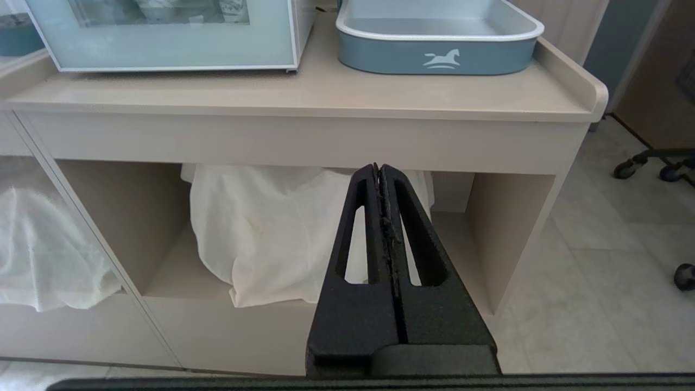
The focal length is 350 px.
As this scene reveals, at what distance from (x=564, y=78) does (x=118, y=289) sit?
1000 mm

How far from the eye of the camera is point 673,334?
3.900 ft

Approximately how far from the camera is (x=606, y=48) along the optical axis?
1928 mm

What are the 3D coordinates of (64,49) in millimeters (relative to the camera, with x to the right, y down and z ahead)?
(-429, -222, 534)

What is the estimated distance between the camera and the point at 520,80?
539 mm

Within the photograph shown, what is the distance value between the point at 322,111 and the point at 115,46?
0.341 meters

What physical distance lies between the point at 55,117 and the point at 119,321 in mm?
607

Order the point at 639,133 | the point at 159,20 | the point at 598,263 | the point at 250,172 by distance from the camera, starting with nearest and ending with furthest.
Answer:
1. the point at 159,20
2. the point at 250,172
3. the point at 598,263
4. the point at 639,133

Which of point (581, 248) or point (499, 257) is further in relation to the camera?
point (581, 248)

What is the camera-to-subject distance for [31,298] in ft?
2.707

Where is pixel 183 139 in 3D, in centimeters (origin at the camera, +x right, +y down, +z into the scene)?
(-24.2, -8.2, 52.4)

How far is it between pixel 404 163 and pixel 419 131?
0.059 m

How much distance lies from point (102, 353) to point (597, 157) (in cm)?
235.8

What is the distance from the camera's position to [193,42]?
52.7 centimetres

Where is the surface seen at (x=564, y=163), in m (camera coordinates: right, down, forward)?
(0.329, -0.046, 0.520)

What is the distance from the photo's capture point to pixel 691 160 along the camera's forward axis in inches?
66.76

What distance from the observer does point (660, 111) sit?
187.3cm

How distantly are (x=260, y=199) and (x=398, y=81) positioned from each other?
0.365 metres

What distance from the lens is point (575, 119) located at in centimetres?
46.4

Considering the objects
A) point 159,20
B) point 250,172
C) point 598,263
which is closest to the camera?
point 159,20

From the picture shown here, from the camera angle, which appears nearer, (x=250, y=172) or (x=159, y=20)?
(x=159, y=20)

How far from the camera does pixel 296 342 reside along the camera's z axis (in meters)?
0.900
